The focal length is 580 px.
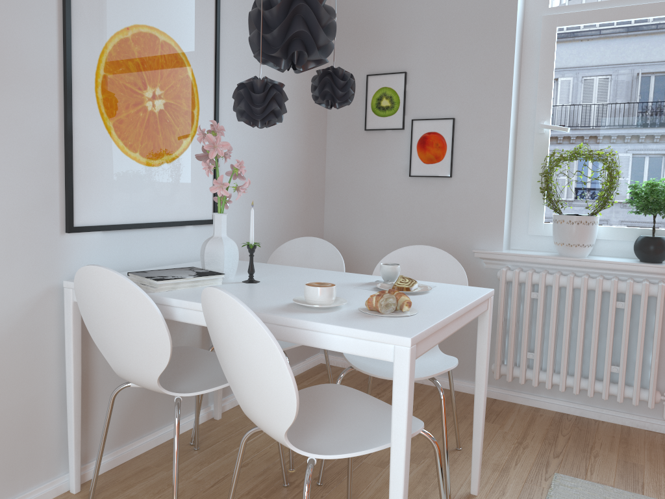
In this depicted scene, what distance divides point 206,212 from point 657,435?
7.72 feet

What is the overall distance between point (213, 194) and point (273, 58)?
910mm

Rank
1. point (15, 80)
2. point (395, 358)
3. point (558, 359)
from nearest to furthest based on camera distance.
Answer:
point (395, 358) → point (15, 80) → point (558, 359)

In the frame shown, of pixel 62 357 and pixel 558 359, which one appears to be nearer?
pixel 62 357

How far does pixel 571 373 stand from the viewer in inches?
116

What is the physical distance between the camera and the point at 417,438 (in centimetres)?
260

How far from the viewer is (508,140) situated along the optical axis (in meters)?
3.01

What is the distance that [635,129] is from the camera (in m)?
2.87

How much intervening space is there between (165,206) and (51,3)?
85 centimetres

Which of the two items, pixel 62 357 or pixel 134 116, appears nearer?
pixel 62 357

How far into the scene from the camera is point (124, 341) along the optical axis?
5.79 feet

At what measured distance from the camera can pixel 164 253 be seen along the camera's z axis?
2.44 meters

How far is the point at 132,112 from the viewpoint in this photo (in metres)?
2.22

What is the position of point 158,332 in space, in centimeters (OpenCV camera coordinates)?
(-45, 26, 167)

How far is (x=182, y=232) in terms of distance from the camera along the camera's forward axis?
8.26 ft

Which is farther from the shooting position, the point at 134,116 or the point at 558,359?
the point at 558,359

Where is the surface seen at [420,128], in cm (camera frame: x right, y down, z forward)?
(59, -64, 324)

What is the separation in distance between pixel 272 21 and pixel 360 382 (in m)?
2.16

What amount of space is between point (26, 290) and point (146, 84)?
2.99ft

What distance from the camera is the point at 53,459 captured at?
6.70 ft

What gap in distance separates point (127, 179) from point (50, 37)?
0.56 meters

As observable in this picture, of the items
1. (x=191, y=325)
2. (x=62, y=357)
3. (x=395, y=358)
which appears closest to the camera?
(x=395, y=358)

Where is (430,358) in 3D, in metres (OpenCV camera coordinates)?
(0.46, 0.46, 2.30)
